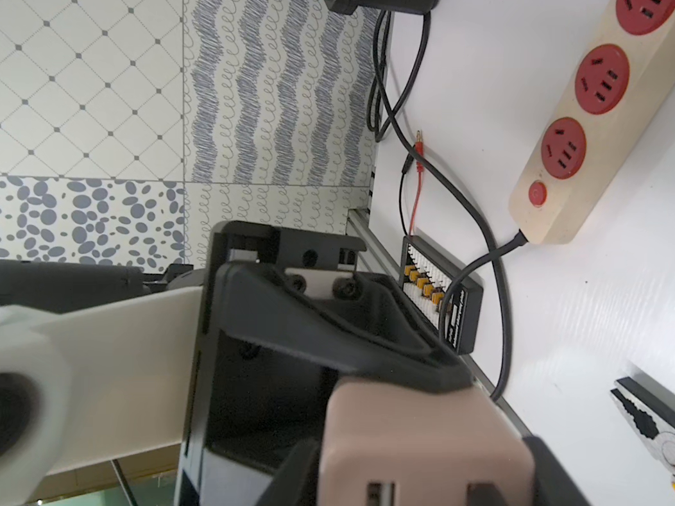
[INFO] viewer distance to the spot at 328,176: 741 millimeters
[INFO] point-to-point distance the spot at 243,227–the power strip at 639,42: 218 millimeters
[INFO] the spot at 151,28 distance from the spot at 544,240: 555 millimeters
